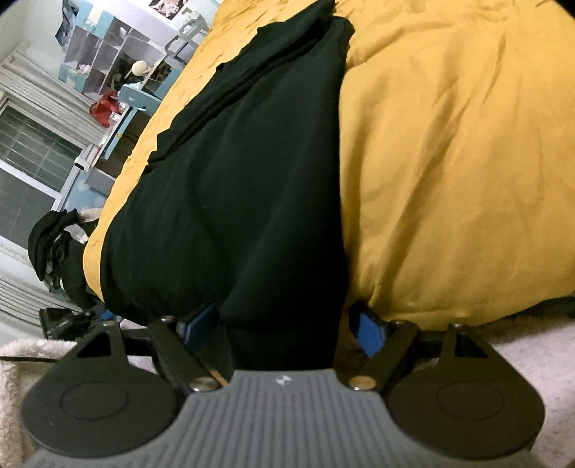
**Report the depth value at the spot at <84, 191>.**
2.25 metres

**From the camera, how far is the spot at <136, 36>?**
1.58 metres

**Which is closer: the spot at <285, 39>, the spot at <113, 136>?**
The spot at <285, 39>

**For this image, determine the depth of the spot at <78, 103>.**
2.12 metres

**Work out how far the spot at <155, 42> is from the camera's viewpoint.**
1.65 metres

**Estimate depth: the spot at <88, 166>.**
2.16 metres

